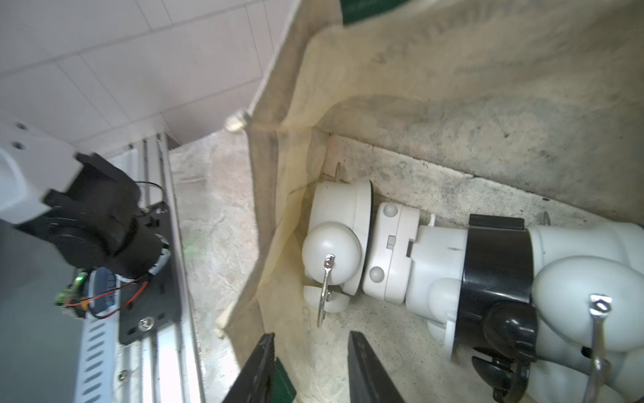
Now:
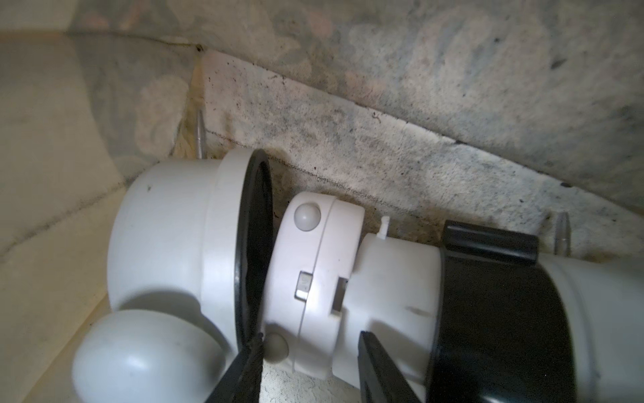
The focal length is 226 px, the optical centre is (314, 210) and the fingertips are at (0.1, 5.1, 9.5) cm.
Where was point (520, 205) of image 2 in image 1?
[522, 213]
